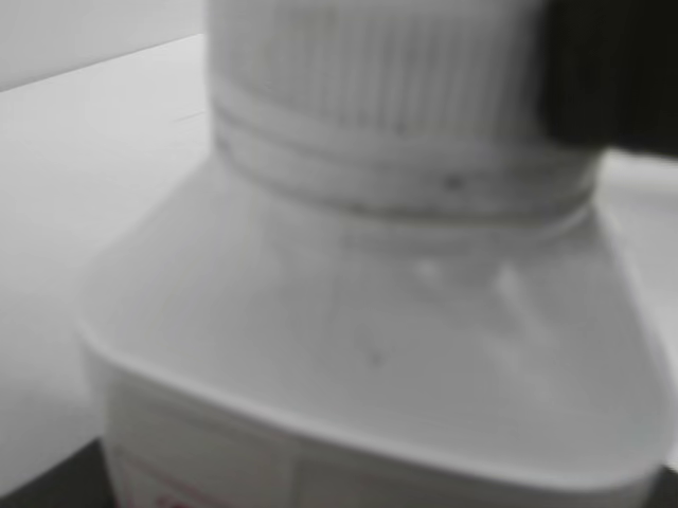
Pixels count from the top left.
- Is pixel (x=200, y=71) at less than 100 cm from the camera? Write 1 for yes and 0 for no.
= 1
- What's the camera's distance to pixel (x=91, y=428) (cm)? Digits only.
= 14.4
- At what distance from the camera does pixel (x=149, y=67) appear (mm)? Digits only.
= 476
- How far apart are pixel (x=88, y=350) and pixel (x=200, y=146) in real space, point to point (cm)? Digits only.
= 17.9
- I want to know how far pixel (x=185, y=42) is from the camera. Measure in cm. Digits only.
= 57.1
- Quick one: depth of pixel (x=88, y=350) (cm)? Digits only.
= 16.8
